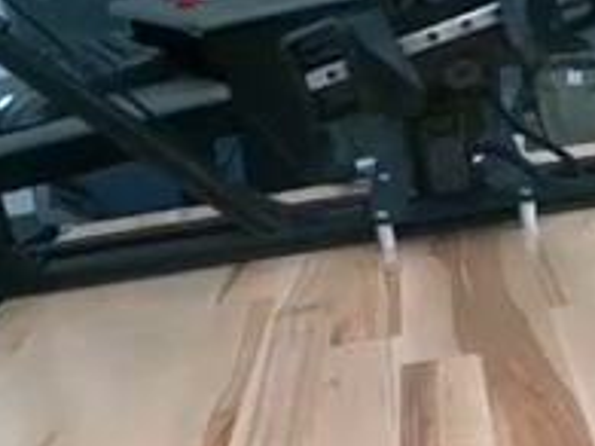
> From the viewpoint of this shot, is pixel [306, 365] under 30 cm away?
No
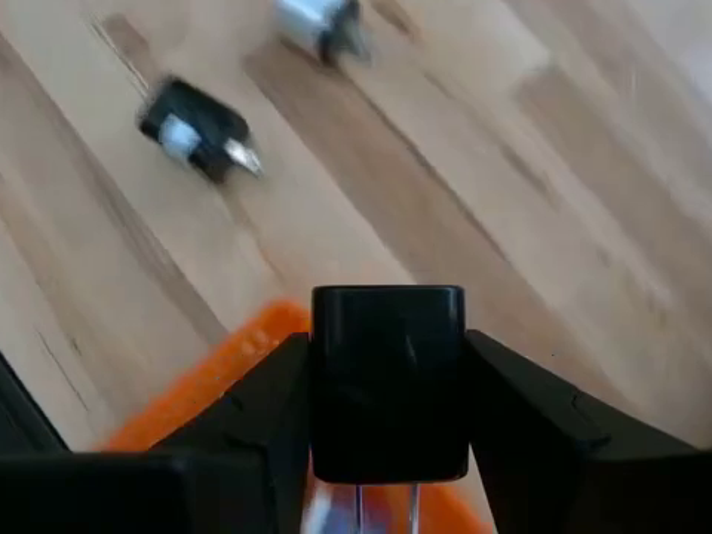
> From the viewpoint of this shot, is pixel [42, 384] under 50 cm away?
Yes
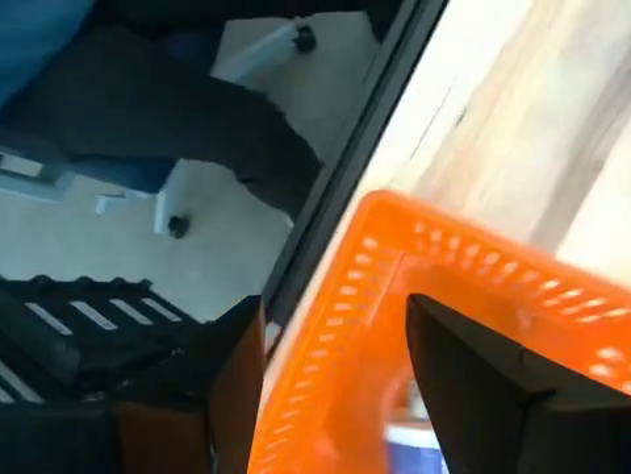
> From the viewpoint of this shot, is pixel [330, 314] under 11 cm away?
No
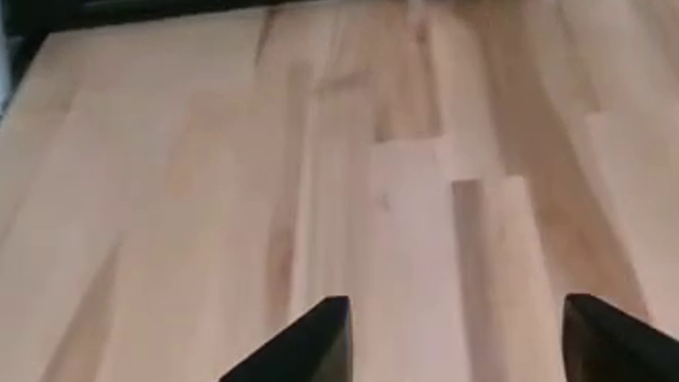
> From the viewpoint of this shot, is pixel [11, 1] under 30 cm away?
No
